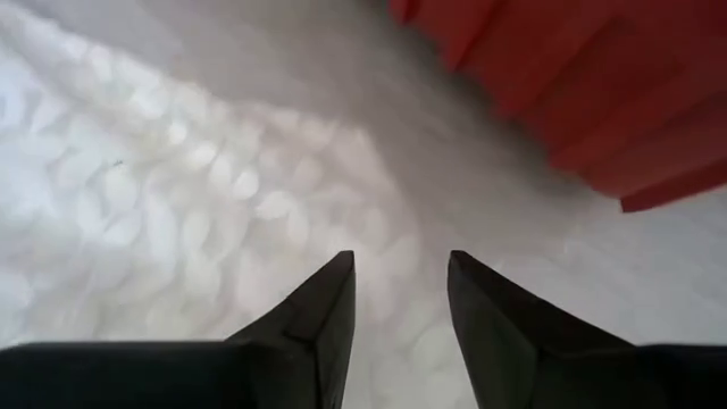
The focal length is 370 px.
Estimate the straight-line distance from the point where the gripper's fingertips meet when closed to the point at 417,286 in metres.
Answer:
0.052

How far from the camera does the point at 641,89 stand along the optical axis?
4.37 inches

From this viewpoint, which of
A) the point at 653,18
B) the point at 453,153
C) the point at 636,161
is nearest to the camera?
the point at 653,18

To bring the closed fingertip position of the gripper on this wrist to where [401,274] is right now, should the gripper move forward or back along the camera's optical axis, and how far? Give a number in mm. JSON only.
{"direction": "forward", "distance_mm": 49}

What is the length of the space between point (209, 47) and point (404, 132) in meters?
0.107

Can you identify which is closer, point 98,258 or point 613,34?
point 613,34

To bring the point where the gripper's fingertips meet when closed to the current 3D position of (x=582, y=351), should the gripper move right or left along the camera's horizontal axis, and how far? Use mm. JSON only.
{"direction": "right", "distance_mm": 22}

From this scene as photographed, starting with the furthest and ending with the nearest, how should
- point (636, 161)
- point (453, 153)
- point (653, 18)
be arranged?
point (453, 153)
point (636, 161)
point (653, 18)

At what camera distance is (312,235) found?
6.25 inches

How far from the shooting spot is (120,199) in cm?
15.3

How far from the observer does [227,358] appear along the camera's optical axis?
3.4 cm

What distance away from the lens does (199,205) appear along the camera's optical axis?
0.514ft

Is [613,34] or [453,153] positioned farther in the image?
[453,153]

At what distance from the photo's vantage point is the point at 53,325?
0.440ft

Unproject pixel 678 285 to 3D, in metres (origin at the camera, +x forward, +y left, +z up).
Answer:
(0.174, -0.150, -0.038)

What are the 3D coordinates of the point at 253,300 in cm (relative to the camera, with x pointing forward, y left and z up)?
(14.7, 4.4, -3.8)

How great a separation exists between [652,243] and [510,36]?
0.129m

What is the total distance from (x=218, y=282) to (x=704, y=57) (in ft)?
0.559

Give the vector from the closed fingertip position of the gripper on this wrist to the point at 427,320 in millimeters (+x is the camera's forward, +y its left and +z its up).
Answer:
(44, -16, -29)

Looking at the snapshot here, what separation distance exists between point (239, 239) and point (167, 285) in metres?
0.032

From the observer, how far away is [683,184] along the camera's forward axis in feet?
0.418

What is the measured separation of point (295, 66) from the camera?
7.31 inches

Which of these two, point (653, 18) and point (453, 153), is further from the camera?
point (453, 153)

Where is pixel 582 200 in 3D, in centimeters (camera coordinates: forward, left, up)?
(18.2, -10.8, 0.3)

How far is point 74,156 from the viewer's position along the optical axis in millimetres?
157

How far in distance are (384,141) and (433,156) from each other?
2.5cm

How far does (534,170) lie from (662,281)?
7.9cm
